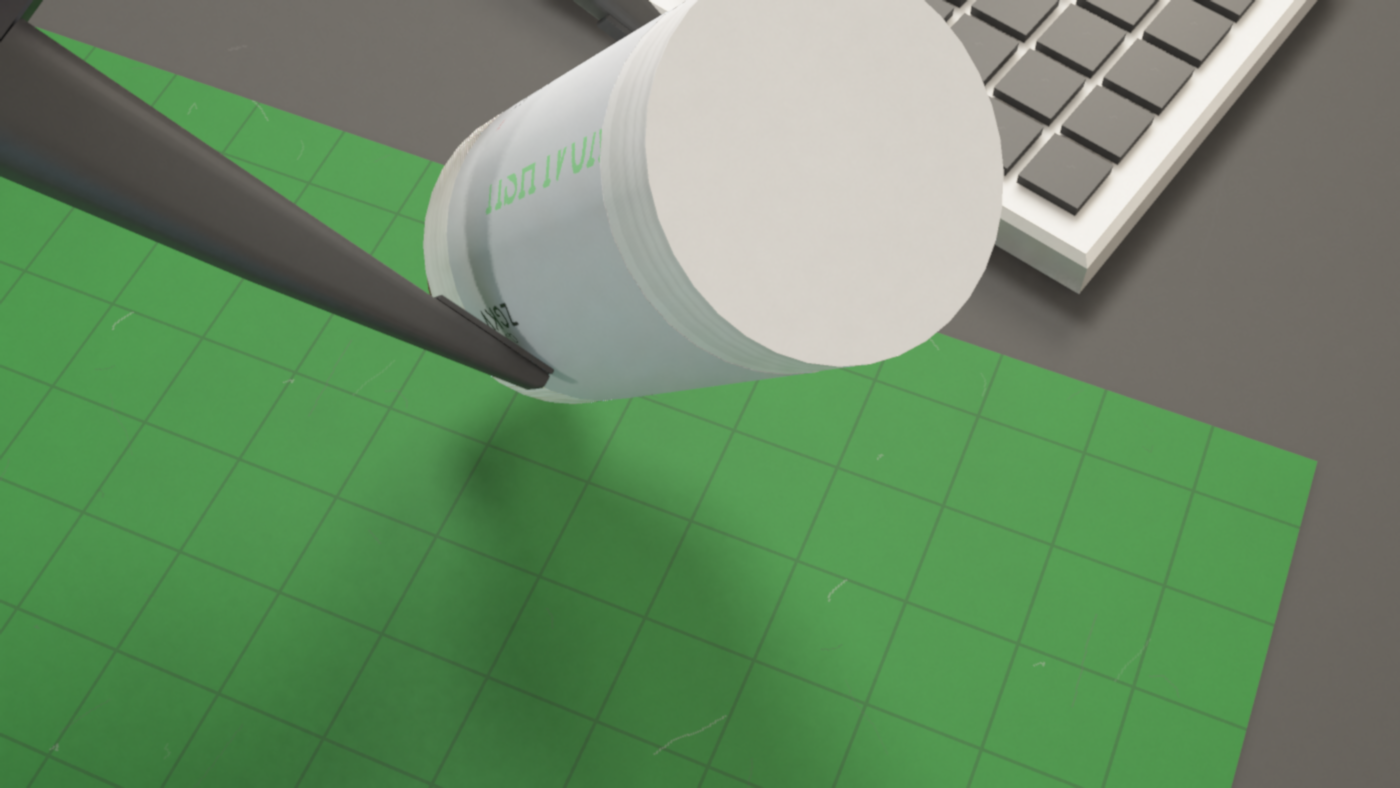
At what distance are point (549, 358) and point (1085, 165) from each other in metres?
0.164

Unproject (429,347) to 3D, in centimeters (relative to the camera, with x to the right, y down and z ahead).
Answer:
(-4.5, -0.8, 27.7)

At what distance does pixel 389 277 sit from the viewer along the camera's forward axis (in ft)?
0.893

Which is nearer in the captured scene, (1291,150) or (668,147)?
(668,147)

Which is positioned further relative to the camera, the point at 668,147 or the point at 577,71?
the point at 577,71

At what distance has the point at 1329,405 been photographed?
376 mm

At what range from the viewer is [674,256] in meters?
0.222

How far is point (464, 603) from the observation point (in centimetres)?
35.1

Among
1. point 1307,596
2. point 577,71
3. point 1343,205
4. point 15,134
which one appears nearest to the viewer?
point 15,134

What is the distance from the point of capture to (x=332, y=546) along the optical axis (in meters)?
0.358

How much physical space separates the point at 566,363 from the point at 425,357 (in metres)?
0.110

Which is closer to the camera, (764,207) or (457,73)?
(764,207)

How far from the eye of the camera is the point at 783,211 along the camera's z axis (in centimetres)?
23.0

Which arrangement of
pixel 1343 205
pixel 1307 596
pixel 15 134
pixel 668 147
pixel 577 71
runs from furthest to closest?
pixel 1343 205 > pixel 1307 596 > pixel 577 71 > pixel 15 134 > pixel 668 147

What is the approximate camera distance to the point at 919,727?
336 millimetres

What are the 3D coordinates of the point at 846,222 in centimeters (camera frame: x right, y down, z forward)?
(2.0, -2.4, 23.4)

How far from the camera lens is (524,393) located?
12.35 inches

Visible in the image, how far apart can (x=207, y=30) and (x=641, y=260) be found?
25.0cm

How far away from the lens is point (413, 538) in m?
0.359

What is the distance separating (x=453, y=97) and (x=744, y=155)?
8.36 inches

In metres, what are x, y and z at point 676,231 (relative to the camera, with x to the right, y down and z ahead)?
(-0.003, -0.022, 0.222)

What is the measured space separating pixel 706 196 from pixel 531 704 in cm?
14.9

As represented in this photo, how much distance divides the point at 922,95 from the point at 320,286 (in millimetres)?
99
